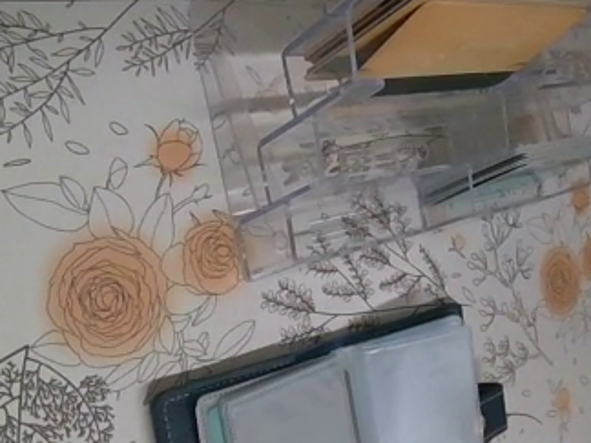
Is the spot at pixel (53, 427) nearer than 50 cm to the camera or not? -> yep
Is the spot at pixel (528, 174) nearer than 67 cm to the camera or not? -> yep
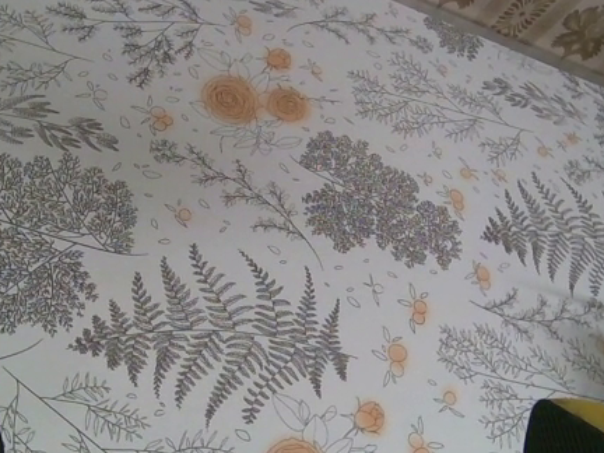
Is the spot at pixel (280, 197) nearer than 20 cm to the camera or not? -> nope
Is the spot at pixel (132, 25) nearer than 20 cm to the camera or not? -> nope
